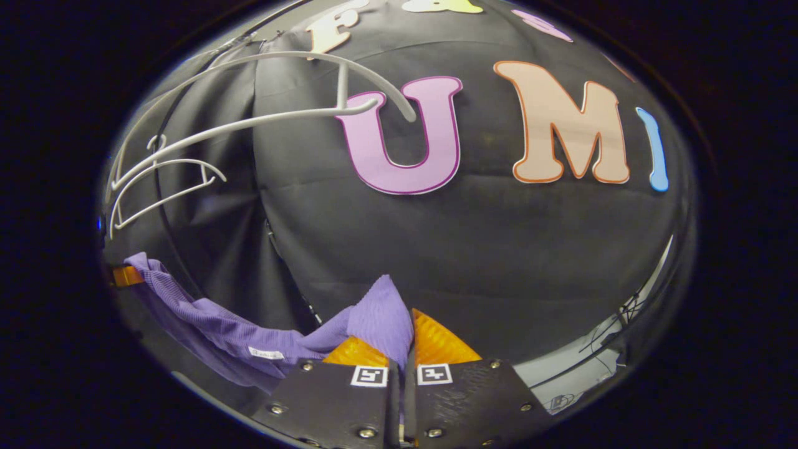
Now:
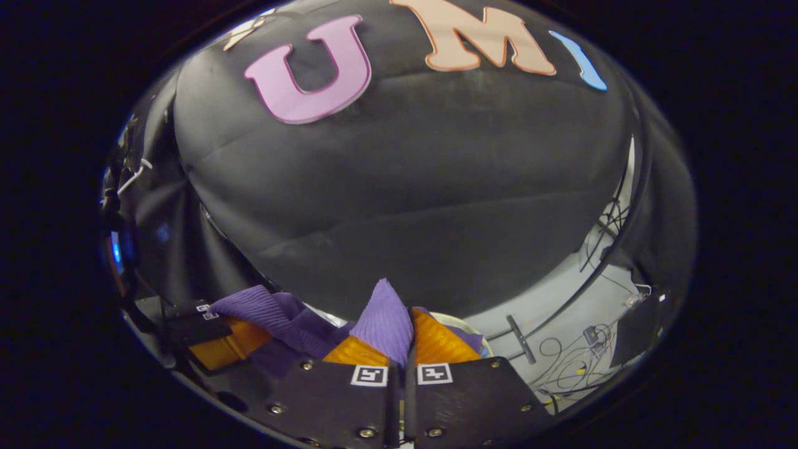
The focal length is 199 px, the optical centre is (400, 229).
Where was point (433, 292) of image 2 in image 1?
hidden
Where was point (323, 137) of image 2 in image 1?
[399, 213]
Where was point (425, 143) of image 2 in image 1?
[486, 243]
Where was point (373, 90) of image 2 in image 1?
[456, 184]
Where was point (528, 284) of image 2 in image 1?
[530, 359]
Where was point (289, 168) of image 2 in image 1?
[361, 228]
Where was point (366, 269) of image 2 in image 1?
hidden
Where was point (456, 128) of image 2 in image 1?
[517, 235]
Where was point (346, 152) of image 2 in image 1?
[416, 233]
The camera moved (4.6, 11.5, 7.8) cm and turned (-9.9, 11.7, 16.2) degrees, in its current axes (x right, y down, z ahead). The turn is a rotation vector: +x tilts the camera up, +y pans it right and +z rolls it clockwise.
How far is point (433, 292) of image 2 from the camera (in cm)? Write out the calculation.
Match in image 1: hidden, so can't triangulate
Depth by eye ≈ 67.7 cm
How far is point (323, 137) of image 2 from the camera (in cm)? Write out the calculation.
Match in image 1: (399, 213)
Lens distortion: too large to triangulate
Depth by eye ≈ 35.0 cm
